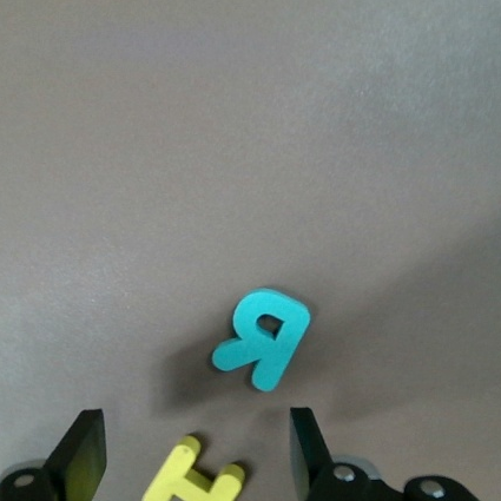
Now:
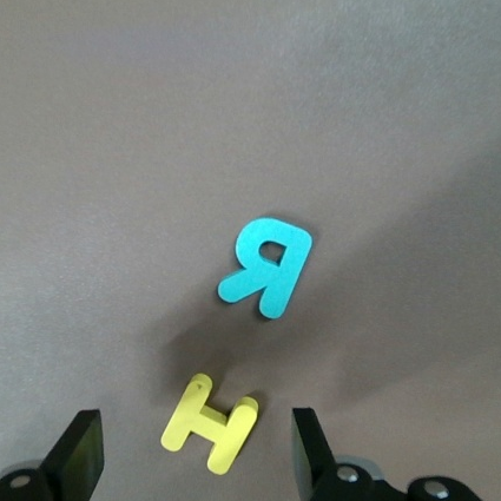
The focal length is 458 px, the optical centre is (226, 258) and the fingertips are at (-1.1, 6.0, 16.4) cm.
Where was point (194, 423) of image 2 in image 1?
[177, 486]
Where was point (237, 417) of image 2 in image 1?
[221, 486]
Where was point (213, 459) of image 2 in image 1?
out of view
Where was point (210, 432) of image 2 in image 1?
[192, 497]
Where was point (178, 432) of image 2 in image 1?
[161, 493]
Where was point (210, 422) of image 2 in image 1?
[193, 487]
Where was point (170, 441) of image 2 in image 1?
out of view
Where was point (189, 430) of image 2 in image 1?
[171, 493]
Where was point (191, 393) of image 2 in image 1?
[177, 456]
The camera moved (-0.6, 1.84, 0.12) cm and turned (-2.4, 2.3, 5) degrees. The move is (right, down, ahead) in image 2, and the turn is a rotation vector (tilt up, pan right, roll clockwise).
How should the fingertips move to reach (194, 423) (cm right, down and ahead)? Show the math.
Match in image 1: (177, 486)
Lens distortion: small
With the camera's turn undone = (177, 486) rotated by (2.4, -2.3, -5) degrees = (178, 468)
Parallax in y = 468 - 423 = 45 px
Pixels from centre = 468 - 258 = 210 px
Depth = (focal length × move down - pixels from centre × move ahead) / parallax = (458 × 1.84 - 210 × 0.12) / 45 = (842.72 - 25.2) / 45 = 817.52 / 45 = 18.2 cm
Right of the camera = (x - centre x) × depth / focal length = (194 - 226) × 18.2 / 458 = -1.3 cm
Down from the camera = (y - centre y) × depth / focal length = (423 - 258) × 18.2 / 458 = 6.6 cm
From the fingertips = (right, down, depth) - fingertips = (-1.3, 6.6, 18.2) - (-1.1, 6.0, 16.4) = (-0.2, 0.6, 1.8) cm
Is that point where the fingertips would close? no
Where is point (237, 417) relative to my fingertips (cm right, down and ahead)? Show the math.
Match in image 1: (221, 486)
Lens distortion: small
With the camera's turn undone = (221, 486) rotated by (2.4, -2.3, -5) degrees = (222, 463)
Parallax in y = 463 - 417 = 46 px
Pixels from centre = 463 - 258 = 205 px
Depth = (focal length × move down - pixels from centre × move ahead) / parallax = (458 × 1.84 - 205 × 0.12) / 46 = (842.72 - 24.6) / 46 = 818.12 / 46 = 17.8 cm
Right of the camera = (x - centre x) × depth / focal length = (237 - 226) × 17.8 / 458 = 0.4 cm
Down from the camera = (y - centre y) × depth / focal length = (417 - 258) × 17.8 / 458 = 6.2 cm
From the fingertips = (right, down, depth) - fingertips = (0.4, 6.2, 17.8) - (-1.1, 6.0, 16.4) = (1.5, 0.2, 1.4) cm
Is that point where the fingertips would close? maybe
